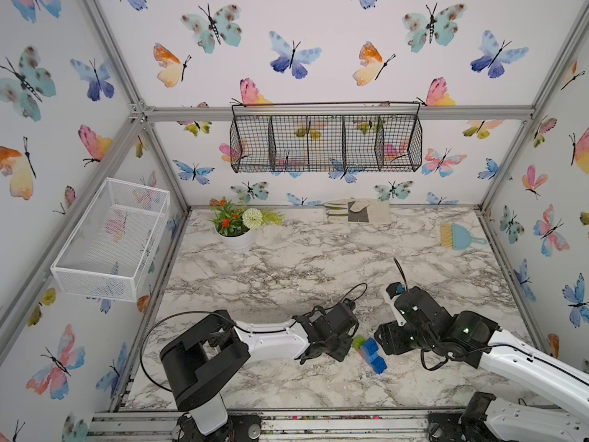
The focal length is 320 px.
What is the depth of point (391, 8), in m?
0.771
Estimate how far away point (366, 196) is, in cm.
123.9
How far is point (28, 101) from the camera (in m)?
0.630
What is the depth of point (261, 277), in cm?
103.0
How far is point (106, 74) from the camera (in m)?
0.830
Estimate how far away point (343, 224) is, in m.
1.187
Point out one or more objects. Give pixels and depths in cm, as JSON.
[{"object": "black wire basket", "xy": [285, 136], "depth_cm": 99.2}, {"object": "white flower pot plant", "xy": [235, 224], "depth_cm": 98.7}, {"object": "white mesh basket", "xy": [118, 234], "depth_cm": 89.4}]
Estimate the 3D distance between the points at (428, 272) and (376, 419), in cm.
48.2
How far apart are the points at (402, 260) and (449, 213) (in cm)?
31.3
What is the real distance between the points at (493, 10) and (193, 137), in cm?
91.2
